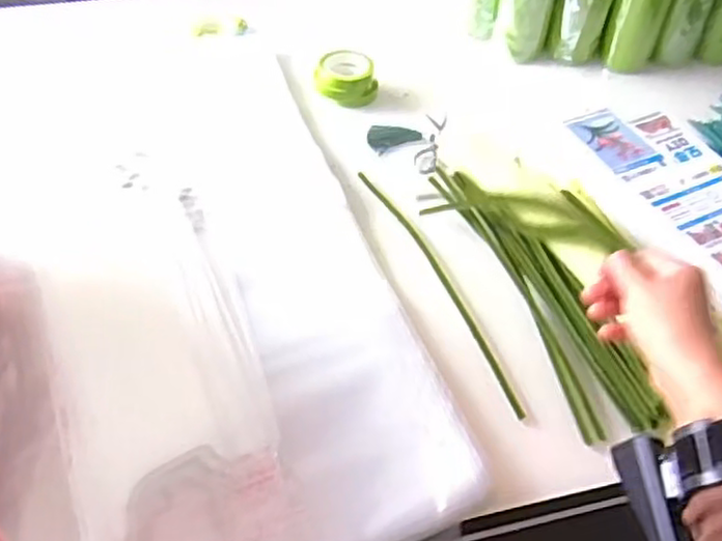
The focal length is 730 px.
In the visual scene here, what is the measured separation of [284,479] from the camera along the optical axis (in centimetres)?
49.7

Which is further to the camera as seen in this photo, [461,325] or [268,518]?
[461,325]

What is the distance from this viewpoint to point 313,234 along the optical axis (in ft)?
2.160

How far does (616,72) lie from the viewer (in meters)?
0.889

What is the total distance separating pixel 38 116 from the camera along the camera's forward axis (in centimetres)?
74.4

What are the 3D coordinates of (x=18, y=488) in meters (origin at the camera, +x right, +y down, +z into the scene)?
(-0.226, 0.144, 0.486)

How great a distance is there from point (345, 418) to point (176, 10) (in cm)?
64.1

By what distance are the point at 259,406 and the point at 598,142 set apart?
0.403 m

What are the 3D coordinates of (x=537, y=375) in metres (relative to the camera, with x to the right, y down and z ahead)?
(0.140, 0.083, 0.569)

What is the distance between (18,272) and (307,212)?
0.812 feet

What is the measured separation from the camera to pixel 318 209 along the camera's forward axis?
680mm

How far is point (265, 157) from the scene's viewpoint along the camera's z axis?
2.396ft

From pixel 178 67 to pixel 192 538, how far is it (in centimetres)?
56.7

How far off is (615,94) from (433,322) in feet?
1.425

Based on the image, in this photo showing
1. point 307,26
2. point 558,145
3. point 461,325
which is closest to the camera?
point 461,325

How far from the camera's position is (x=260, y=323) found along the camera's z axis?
587 mm

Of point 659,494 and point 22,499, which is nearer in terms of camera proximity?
point 659,494

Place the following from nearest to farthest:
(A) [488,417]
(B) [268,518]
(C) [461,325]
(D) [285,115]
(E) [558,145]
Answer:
(B) [268,518], (A) [488,417], (C) [461,325], (E) [558,145], (D) [285,115]

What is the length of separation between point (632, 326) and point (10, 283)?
481 millimetres

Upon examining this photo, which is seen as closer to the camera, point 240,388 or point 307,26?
point 240,388

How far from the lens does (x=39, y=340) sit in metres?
0.573

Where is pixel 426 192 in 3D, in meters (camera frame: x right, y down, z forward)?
(0.063, -0.075, 0.698)

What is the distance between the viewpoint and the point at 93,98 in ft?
2.579
